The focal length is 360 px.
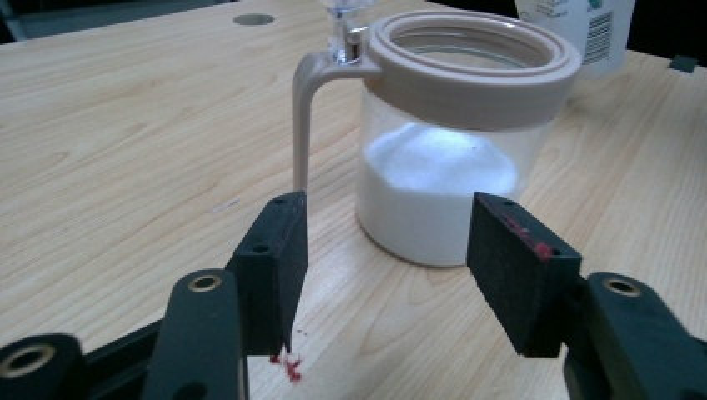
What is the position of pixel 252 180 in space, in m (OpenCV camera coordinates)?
(-0.060, -0.012, 0.214)

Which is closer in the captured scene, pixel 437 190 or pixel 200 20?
pixel 437 190

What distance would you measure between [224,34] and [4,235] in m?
0.302

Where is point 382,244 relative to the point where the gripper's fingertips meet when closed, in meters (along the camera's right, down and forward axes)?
(0.004, 0.014, 0.061)

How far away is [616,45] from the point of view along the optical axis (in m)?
0.261

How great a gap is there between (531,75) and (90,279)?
19.3 cm

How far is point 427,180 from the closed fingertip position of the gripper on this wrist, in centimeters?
3.8

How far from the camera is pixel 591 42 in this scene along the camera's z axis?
0.256m

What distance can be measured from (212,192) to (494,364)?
6.46 inches

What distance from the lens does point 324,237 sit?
18.3 cm

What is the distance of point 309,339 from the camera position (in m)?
0.143

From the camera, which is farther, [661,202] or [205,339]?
[661,202]

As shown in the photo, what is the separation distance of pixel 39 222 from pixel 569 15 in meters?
0.342

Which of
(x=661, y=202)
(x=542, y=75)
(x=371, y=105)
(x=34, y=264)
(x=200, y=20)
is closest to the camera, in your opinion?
(x=542, y=75)

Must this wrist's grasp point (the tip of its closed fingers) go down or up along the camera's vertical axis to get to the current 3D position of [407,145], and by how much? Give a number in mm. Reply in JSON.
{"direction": "up", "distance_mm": 28}

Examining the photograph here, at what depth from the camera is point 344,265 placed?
17.0 centimetres

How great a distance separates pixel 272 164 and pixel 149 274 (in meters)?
0.095

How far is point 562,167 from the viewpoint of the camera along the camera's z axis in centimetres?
23.6

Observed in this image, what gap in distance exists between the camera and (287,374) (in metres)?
0.133

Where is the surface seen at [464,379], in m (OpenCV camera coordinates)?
(0.041, 0.066, 0.134)

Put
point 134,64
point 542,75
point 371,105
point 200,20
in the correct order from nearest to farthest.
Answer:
point 542,75 → point 371,105 → point 134,64 → point 200,20

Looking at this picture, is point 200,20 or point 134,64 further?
point 200,20

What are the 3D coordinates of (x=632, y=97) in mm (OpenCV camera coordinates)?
(248, -92, 319)

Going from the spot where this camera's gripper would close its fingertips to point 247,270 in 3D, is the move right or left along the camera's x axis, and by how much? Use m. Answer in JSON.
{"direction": "left", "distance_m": 0.030}

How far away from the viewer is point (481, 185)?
0.142m

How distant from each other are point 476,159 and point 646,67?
1.234ft

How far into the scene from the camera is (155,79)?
0.309m
